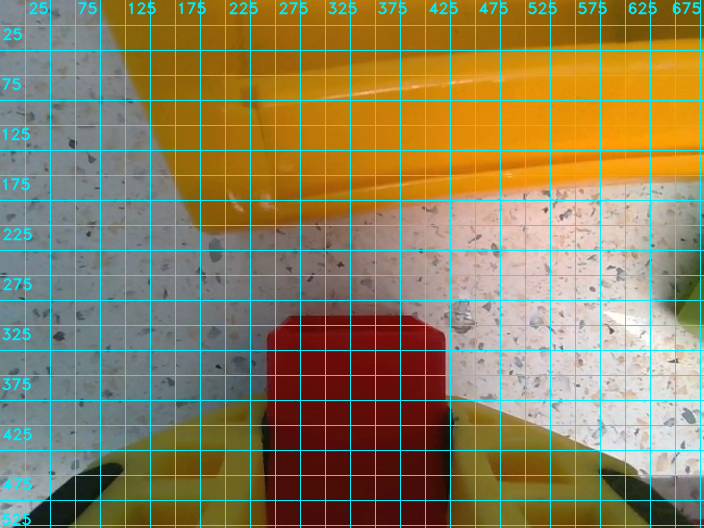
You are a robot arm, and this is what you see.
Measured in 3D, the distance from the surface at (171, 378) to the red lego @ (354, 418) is fifty-two millimetres.
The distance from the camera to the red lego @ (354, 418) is seventy-five millimetres.
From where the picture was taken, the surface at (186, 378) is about one hundred three millimetres away.
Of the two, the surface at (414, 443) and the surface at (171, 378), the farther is the surface at (171, 378).
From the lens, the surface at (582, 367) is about one hundred fifteen millimetres away.
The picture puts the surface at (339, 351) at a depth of seventy-six millimetres.
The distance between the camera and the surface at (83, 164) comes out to one hundred one millimetres.
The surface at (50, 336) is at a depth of ninety-nine millimetres.
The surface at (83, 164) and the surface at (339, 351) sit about seventy-seven millimetres from each other.
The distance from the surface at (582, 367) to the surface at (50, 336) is one hundred thirty-five millimetres.
